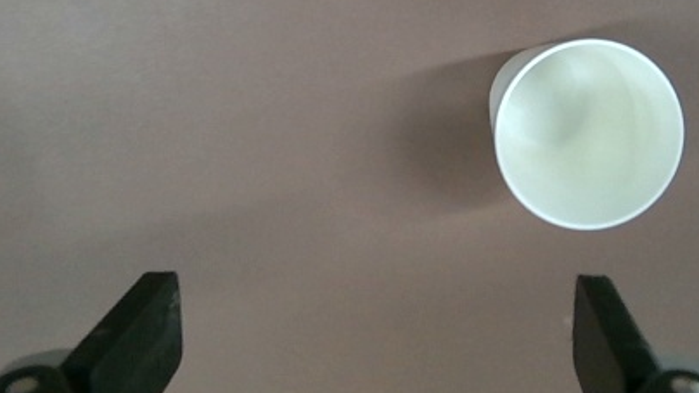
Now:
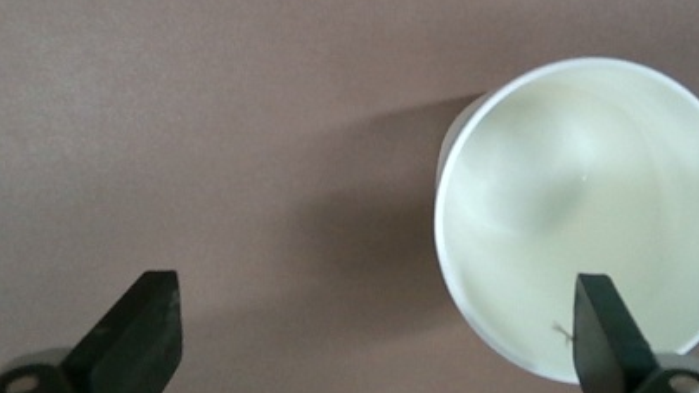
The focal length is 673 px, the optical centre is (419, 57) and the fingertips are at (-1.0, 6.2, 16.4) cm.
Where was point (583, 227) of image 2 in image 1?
[585, 143]
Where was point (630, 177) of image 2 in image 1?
[617, 112]
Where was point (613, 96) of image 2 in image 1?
[610, 60]
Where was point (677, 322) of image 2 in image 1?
[633, 200]
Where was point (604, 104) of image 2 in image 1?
[602, 63]
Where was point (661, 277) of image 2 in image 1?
[628, 176]
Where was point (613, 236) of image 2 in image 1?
[602, 150]
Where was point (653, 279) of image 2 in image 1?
[624, 175]
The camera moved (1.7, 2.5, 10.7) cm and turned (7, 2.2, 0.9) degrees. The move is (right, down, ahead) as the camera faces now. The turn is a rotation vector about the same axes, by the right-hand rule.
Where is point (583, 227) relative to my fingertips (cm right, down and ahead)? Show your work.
In image 1: (585, 143)
Lens distortion: small, but there's too little parallax to triangulate reliably
Estimated depth ≈ 23.6 cm
Right of the camera = (x − centre x) × depth ÷ focal length = (583 − 419) × 23.6 ÷ 673 = 5.8 cm
Down from the camera = (y − centre y) × depth ÷ focal length = (227 − 57) × 23.6 ÷ 673 = 6.0 cm
Offset = (right, down, depth) − fingertips = (5.8, 6.0, 23.6) − (-1.0, 6.2, 16.4) = (6.8, -0.2, 7.2) cm
Between the fingers? no
